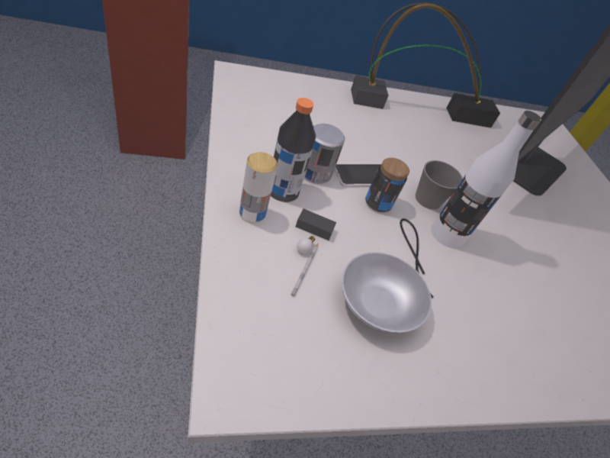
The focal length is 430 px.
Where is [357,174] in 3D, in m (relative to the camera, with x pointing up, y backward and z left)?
(0.123, -0.977, -0.120)

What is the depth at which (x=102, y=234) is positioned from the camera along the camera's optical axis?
1786 mm

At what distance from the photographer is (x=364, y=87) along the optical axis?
3.831 ft

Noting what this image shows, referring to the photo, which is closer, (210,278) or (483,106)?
(210,278)

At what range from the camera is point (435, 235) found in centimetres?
90.5

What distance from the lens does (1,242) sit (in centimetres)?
166.2

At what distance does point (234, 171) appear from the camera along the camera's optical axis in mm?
905

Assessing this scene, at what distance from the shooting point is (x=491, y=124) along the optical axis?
126.0 cm

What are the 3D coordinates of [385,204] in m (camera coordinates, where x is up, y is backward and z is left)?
(0.051, -0.896, -0.167)

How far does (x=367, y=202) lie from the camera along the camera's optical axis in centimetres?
92.0

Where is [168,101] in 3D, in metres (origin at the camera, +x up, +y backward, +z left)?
(0.568, -1.933, 0.609)

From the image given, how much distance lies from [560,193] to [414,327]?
699 millimetres

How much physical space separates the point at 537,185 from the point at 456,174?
30.4cm

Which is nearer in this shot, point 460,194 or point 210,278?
point 210,278

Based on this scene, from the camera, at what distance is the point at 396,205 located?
0.95 m

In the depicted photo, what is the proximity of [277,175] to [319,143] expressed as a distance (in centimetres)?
10.8

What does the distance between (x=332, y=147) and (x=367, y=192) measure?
0.13m

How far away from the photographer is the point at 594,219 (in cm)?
108.2

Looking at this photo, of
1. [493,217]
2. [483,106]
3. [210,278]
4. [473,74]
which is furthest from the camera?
[483,106]

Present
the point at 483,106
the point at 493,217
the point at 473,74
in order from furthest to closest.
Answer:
the point at 483,106
the point at 473,74
the point at 493,217

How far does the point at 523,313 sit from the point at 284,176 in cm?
52.5

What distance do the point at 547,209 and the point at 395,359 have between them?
63.9 cm
